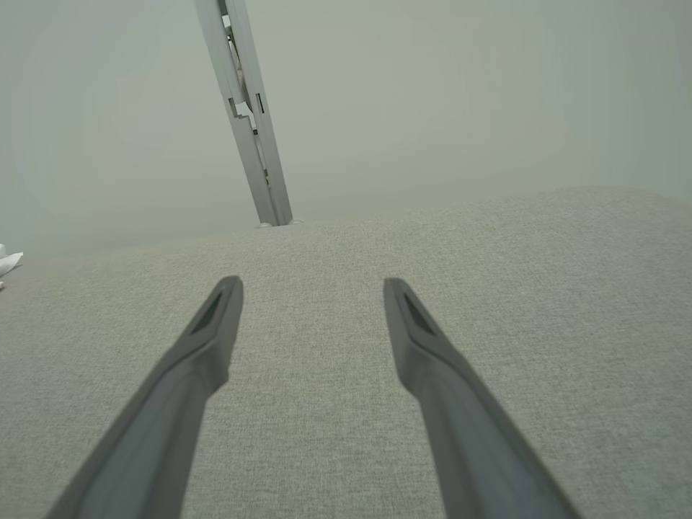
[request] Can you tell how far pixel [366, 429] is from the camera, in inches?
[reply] 8.3
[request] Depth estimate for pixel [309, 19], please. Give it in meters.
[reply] 0.588
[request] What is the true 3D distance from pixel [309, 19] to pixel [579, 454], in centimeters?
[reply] 66.4
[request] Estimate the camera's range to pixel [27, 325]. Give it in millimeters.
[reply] 333
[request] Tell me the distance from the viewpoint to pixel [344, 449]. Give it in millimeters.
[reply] 203
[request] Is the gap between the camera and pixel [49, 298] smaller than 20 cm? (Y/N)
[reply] N.
